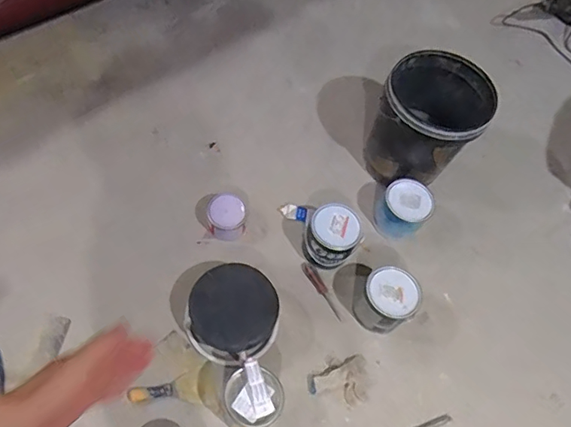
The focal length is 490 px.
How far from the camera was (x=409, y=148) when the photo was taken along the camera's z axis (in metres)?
1.533

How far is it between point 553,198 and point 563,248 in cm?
20.9

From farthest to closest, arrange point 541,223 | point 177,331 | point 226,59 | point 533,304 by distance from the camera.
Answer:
1. point 226,59
2. point 541,223
3. point 533,304
4. point 177,331

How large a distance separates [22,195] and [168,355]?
2.597 ft

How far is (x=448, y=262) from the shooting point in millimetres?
1587

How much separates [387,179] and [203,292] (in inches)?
28.84

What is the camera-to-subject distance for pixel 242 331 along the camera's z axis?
4.270ft

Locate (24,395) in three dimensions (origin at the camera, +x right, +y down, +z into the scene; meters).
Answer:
(-0.214, 0.150, 0.376)

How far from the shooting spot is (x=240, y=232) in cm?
152.1

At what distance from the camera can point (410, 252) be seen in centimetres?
158.9

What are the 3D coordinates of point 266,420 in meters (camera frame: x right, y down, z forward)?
(-0.049, 0.509, 1.193)

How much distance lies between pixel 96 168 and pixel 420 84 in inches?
43.84

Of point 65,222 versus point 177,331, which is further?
point 65,222

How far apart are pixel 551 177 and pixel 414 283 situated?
798 millimetres

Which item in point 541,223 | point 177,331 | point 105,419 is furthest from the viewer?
point 541,223

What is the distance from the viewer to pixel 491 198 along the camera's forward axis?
1.728 meters

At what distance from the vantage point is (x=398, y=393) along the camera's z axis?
139.3 centimetres

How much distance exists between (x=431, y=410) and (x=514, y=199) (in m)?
0.785

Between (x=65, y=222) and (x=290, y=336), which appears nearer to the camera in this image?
(x=290, y=336)

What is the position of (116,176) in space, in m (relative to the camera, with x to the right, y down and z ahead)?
(-0.589, -0.130, 1.634)

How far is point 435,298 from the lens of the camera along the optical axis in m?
1.536

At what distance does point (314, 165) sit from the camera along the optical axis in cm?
166.2

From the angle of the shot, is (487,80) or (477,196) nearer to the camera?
(487,80)
